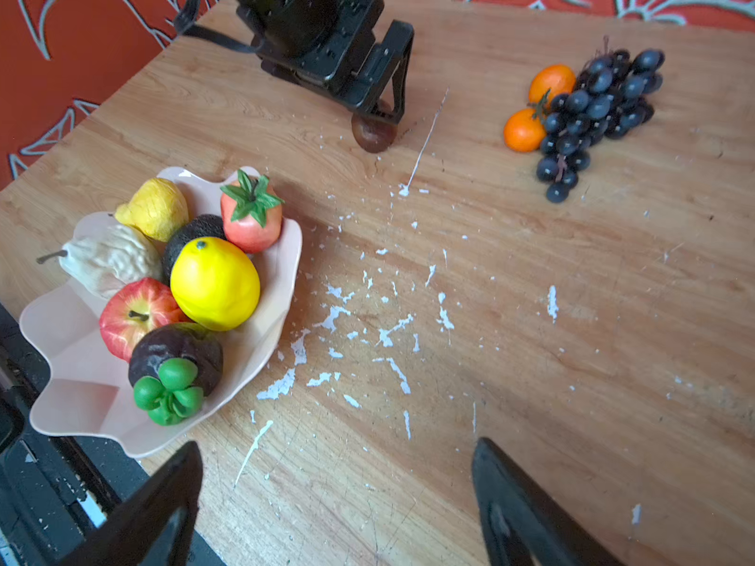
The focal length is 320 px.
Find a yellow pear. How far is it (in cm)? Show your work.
Pixel: (155, 211)
Opposite edges: (137, 228), (179, 190)
Span in pixels = sqrt((179 - 137)^2 + (228 - 190)^2) = 57 px
Actual span ≈ 5.1 cm
Distance = focal length * actual span / span in pixels = 320 * 5.1 / 57 = 28.6 cm
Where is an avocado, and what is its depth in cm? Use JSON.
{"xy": [205, 227], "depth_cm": 30.0}
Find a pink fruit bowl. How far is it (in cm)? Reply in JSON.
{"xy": [86, 403], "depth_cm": 25.6}
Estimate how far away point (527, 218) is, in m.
0.313
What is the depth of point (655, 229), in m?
0.285
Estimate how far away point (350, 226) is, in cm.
34.7
